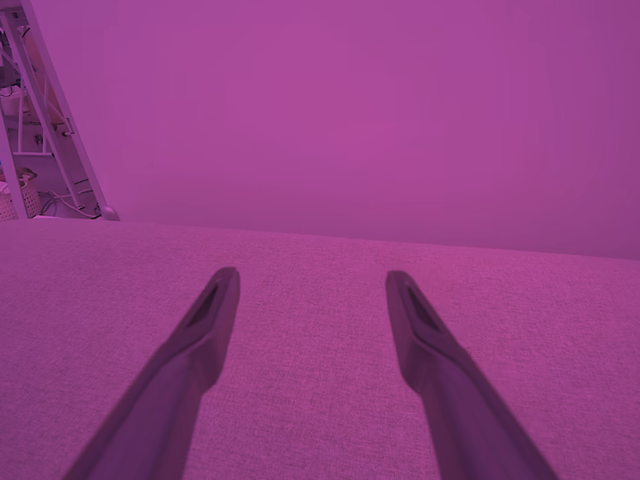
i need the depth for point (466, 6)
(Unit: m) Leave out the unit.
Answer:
0.472
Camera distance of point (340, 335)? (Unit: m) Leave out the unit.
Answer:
0.319
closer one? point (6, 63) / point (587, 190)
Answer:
point (587, 190)
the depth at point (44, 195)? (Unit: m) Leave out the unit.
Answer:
1.622
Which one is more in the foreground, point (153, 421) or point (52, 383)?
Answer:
point (153, 421)
